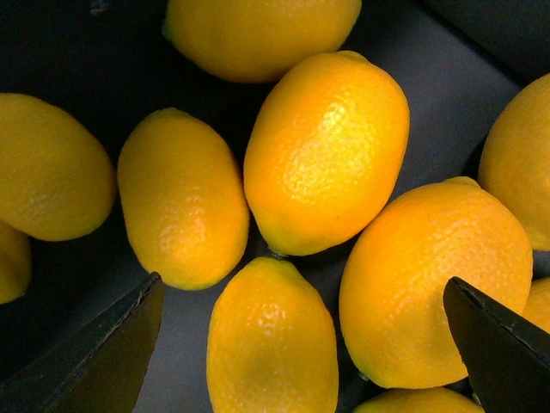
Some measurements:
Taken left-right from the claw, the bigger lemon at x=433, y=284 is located 4.5 cm right.
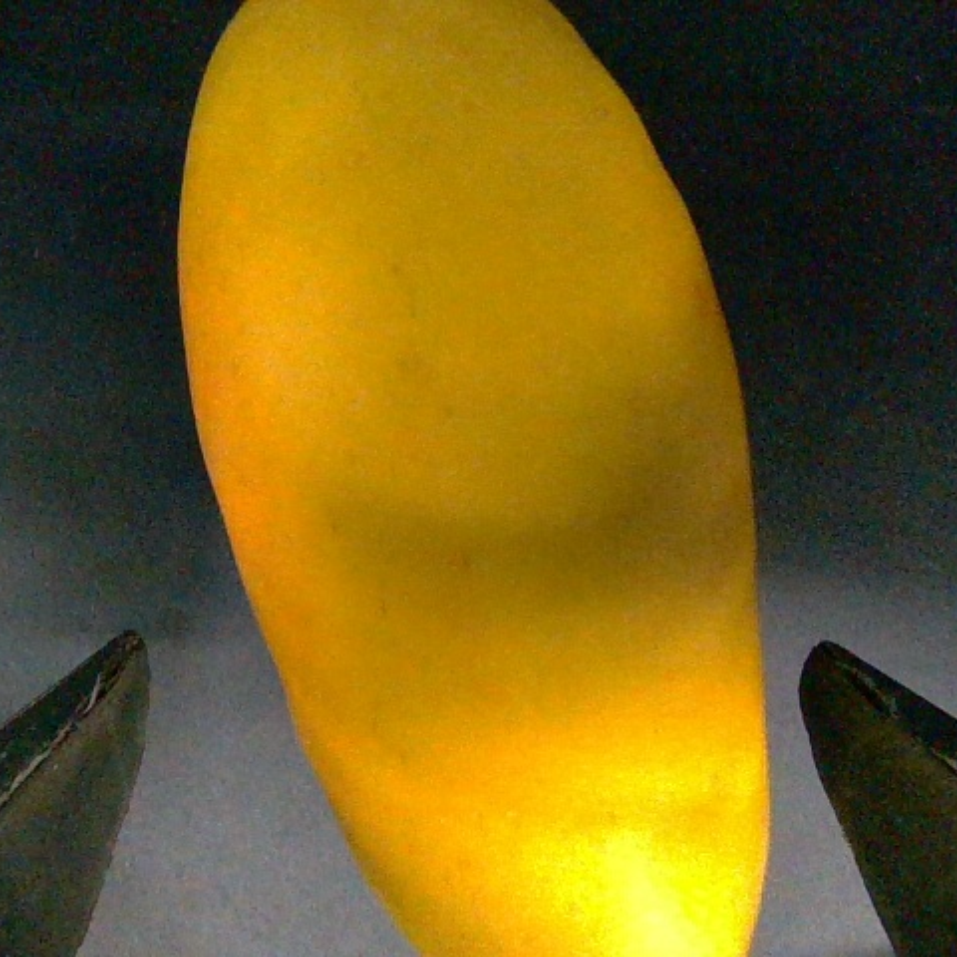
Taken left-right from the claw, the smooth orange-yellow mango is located 0.3 cm left.
